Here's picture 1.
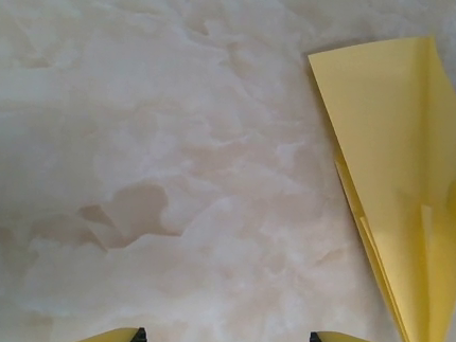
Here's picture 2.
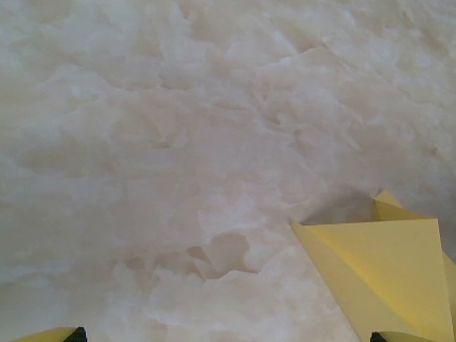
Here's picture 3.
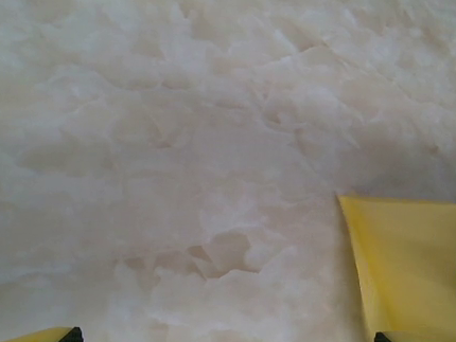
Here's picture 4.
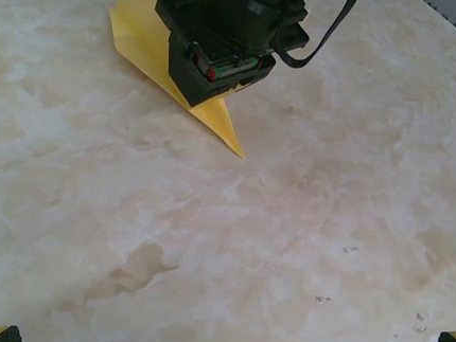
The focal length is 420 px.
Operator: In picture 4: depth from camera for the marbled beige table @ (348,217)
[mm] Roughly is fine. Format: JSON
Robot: {"estimate_mm": 348}
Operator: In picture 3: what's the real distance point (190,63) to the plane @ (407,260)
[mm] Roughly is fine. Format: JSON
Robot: {"estimate_mm": 203}
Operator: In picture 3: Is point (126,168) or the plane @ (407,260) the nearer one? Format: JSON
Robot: {"estimate": "point (126,168)"}
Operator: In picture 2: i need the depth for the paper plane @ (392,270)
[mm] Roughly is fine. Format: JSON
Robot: {"estimate_mm": 236}
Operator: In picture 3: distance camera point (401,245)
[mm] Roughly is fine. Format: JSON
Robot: {"estimate_mm": 289}
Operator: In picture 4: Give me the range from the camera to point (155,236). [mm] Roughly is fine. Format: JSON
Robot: {"estimate_mm": 291}
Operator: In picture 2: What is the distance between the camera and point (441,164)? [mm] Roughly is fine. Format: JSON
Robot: {"estimate_mm": 355}
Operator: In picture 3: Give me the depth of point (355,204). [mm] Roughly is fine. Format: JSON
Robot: {"estimate_mm": 298}
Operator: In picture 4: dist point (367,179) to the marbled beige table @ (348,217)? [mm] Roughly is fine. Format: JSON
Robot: {"estimate_mm": 54}
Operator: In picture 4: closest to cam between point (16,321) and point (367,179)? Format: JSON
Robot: {"estimate": "point (16,321)"}
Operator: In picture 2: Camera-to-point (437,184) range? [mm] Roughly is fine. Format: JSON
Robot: {"estimate_mm": 343}
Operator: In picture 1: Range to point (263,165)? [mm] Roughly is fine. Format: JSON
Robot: {"estimate_mm": 225}
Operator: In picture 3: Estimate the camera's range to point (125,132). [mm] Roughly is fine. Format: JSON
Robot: {"estimate_mm": 255}
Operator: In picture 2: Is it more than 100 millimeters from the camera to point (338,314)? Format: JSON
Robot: {"estimate": true}
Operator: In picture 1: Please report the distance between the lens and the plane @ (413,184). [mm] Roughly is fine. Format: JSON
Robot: {"estimate_mm": 261}
